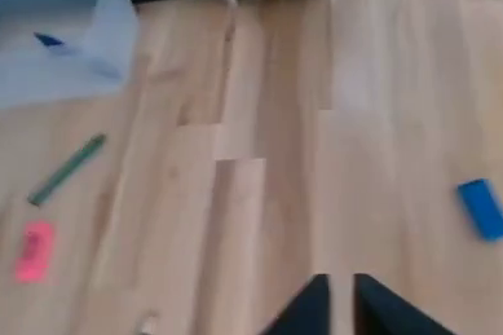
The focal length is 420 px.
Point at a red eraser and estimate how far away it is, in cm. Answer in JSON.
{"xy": [36, 246], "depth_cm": 35.4}
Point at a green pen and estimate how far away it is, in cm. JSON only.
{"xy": [83, 154], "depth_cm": 39.2}
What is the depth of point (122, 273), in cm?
33.3
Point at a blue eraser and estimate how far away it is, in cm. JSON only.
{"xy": [494, 226], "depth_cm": 29.9}
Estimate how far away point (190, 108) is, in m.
0.399
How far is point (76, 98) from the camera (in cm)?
42.7
